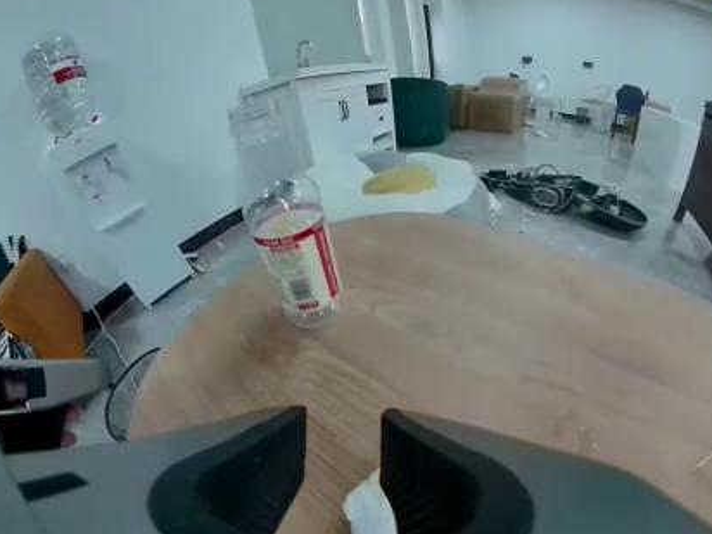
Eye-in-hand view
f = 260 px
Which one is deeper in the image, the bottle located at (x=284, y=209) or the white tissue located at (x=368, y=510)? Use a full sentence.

Looking at the white tissue located at (x=368, y=510) and the bottle located at (x=284, y=209), the one further back is the bottle.

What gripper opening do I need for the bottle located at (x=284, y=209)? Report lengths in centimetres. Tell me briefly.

For the bottle located at (x=284, y=209), the width is 6.1 cm.

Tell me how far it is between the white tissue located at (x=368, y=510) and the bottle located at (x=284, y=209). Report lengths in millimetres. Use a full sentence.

The Euclidean distance from the white tissue located at (x=368, y=510) to the bottle located at (x=284, y=209) measures 205 mm.

